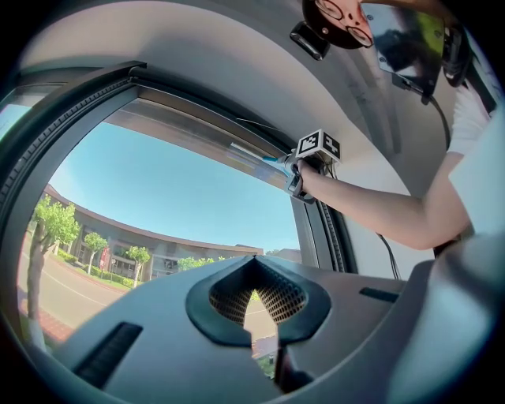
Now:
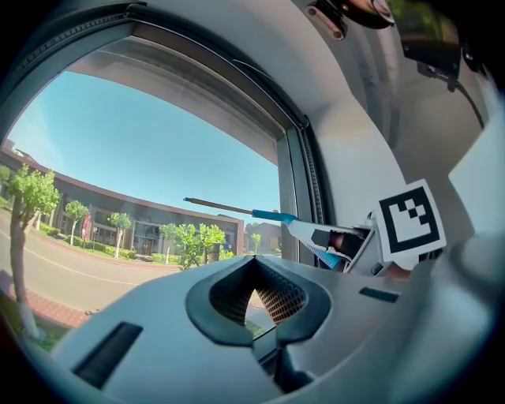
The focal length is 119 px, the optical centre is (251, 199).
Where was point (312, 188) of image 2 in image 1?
[323, 214]
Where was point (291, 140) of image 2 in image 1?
hidden
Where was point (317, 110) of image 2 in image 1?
hidden
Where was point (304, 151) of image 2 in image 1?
hidden
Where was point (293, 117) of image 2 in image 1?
hidden
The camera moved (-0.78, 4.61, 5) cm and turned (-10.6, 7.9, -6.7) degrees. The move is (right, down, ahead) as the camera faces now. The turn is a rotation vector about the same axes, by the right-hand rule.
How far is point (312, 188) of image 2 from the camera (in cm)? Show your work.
Match in image 1: (323, 214)
Lens distortion: too large to triangulate
Depth: about 41.4 cm
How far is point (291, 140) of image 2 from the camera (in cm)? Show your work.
Match in image 1: hidden, so can't triangulate
Depth: about 50.8 cm
